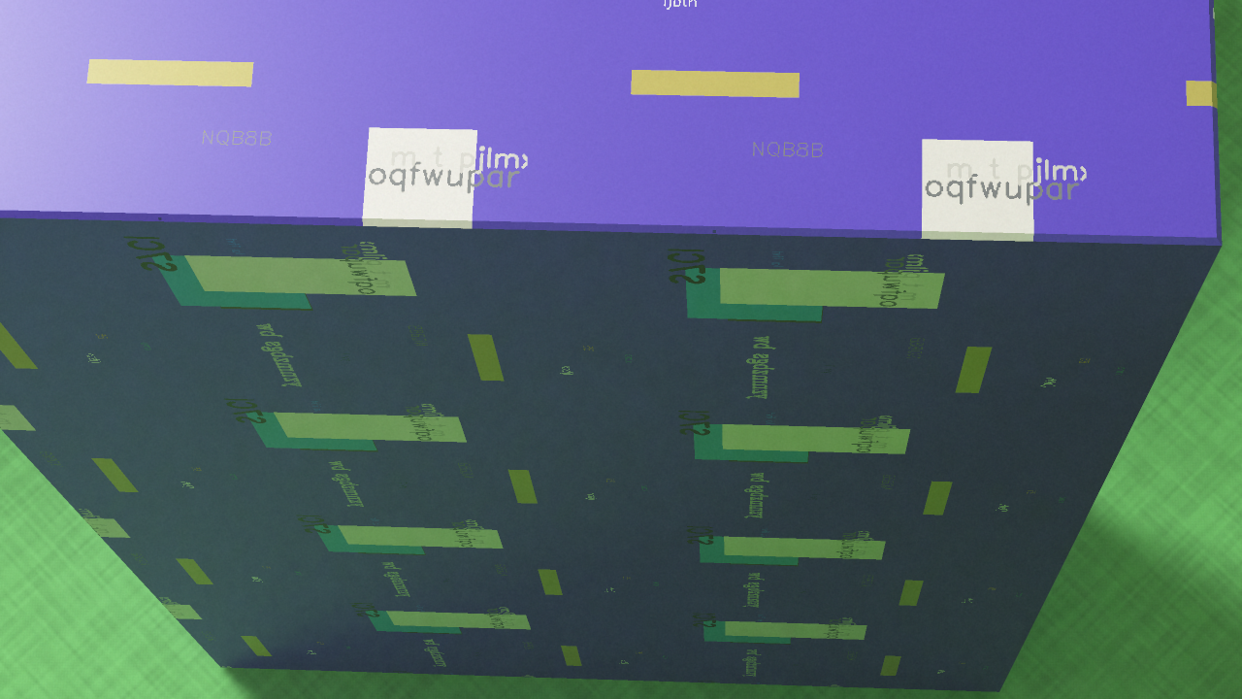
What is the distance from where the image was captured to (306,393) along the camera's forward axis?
416mm

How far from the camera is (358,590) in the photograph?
1.797 ft

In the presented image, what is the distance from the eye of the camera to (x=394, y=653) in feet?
1.996

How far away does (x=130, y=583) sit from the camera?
64.1cm

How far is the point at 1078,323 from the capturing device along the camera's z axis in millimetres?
370

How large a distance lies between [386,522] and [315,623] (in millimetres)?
95

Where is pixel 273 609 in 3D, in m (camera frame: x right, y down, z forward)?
(-0.075, 0.056, 0.568)

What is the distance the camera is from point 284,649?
0.608 m

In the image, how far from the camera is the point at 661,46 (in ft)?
1.148

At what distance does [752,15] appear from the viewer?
0.351 meters

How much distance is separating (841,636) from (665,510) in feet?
0.356

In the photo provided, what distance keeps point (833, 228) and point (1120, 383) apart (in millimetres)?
75

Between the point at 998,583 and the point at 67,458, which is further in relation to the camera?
the point at 998,583

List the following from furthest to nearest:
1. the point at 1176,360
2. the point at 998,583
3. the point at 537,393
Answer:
1. the point at 1176,360
2. the point at 998,583
3. the point at 537,393

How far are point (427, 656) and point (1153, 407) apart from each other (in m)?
0.188

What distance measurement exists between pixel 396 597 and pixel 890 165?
0.779 ft

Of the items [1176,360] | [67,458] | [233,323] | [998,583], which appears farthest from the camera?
[1176,360]

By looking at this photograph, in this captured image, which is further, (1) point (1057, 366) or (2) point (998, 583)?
(2) point (998, 583)

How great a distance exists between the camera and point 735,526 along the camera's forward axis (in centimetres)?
48.5

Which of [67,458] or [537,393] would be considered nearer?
[537,393]

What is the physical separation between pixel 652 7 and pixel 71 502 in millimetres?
188

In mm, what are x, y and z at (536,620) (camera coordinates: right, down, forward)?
(-18, 59, 569)

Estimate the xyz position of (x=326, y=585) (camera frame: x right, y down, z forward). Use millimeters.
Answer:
(-61, 49, 545)
